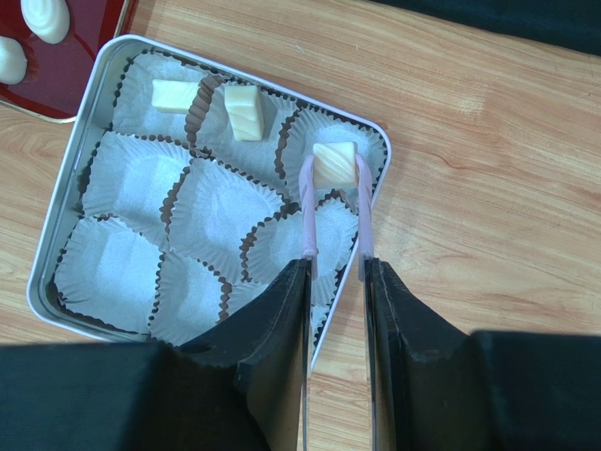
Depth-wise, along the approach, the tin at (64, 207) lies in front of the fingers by 8.3 centimeters.
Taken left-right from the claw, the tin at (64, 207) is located 16.8 centimeters left.
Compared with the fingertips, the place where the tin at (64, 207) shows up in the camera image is higher.
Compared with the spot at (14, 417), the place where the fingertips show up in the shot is higher.
